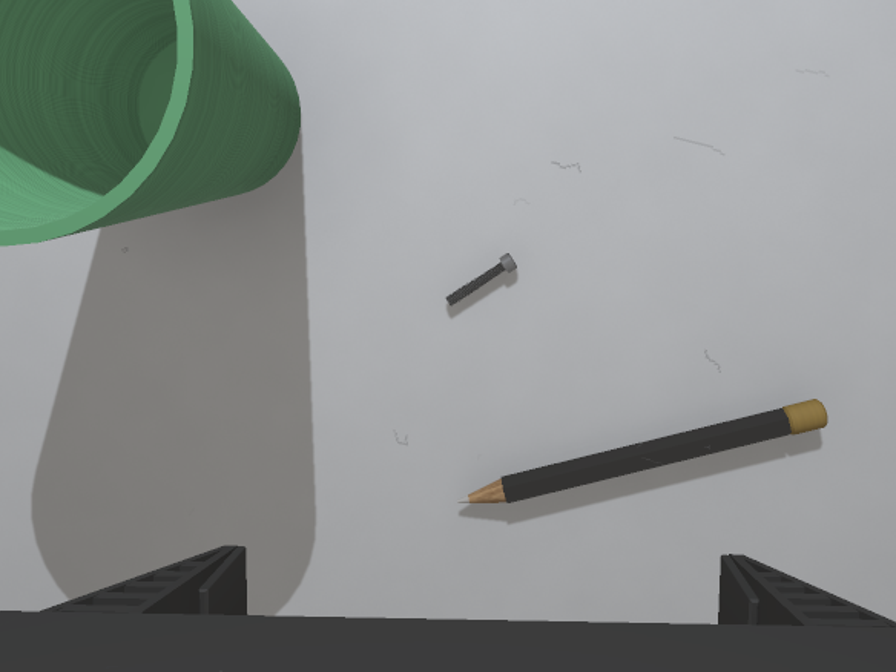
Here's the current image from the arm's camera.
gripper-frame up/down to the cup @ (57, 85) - up by 114 mm
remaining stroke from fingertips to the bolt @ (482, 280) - 104 mm
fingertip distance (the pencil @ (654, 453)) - 115 mm
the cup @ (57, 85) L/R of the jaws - left
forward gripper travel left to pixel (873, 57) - 106 mm
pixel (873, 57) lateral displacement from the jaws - right by 125 mm
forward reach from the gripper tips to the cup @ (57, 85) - 66 mm
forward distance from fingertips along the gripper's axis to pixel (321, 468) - 111 mm
